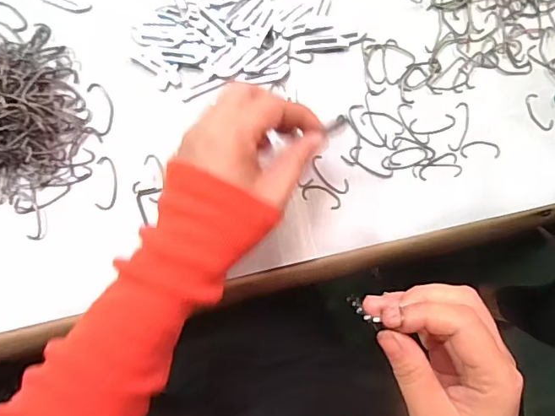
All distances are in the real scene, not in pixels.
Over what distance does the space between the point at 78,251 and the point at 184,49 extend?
0.167 meters

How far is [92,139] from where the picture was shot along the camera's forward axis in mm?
386

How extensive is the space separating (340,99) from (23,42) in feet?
0.775

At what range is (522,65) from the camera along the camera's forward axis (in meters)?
0.375

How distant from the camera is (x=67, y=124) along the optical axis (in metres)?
0.384

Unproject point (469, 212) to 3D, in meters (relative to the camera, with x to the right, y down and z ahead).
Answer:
(0.150, 0.003, 0.365)

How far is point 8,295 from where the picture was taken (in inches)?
14.88

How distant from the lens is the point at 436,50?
1.244 ft

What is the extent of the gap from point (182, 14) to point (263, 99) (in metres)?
0.133

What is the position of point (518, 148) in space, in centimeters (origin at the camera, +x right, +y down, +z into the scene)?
(19.3, -4.8, 36.9)

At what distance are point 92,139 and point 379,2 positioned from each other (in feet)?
0.798

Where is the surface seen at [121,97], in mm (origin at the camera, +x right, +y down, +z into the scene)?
(-112, -81, 386)

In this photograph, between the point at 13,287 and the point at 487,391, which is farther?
the point at 13,287

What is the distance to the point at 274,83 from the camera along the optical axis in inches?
14.97

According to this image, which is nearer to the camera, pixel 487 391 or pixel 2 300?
pixel 487 391

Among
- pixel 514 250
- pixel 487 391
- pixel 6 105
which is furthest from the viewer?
pixel 514 250

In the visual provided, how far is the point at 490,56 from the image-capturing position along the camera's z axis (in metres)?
0.377

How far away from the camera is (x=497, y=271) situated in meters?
1.155

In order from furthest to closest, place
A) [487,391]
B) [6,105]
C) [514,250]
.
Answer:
[514,250] → [6,105] → [487,391]

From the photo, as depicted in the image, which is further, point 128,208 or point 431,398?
point 128,208

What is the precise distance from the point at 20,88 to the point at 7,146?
0.041 metres

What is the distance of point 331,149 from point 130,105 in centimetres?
15.1

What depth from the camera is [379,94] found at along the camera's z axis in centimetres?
37.9
